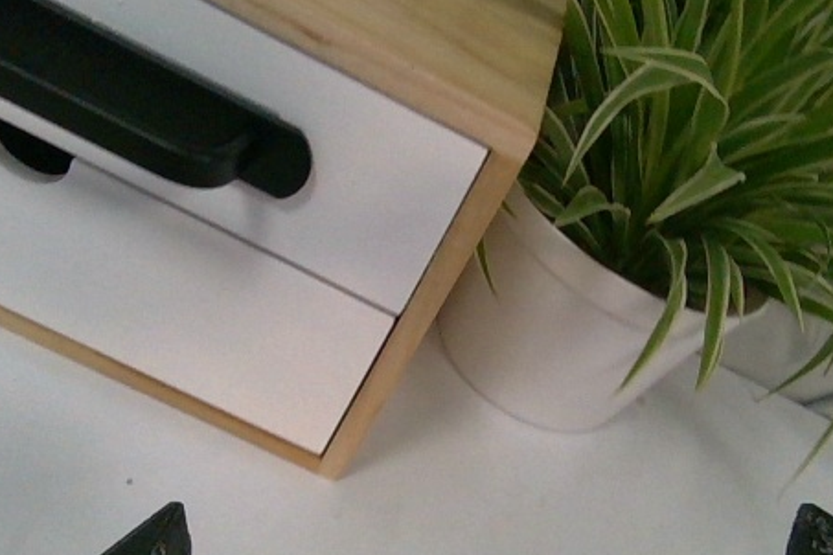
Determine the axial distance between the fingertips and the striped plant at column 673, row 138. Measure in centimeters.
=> 29.7
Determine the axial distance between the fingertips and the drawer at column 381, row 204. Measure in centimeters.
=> 18.1
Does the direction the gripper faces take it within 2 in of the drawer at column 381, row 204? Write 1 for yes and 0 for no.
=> 1
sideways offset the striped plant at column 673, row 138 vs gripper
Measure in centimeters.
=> right: 12.0
